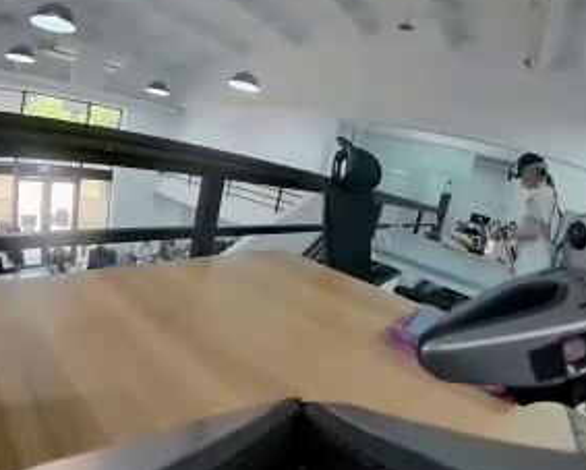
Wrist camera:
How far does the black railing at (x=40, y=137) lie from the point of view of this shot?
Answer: 0.46 m
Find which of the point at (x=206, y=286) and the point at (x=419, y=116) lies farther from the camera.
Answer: the point at (x=419, y=116)
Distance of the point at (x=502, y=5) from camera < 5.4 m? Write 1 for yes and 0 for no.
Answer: 1
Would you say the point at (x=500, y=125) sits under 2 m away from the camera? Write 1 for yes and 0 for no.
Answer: 0
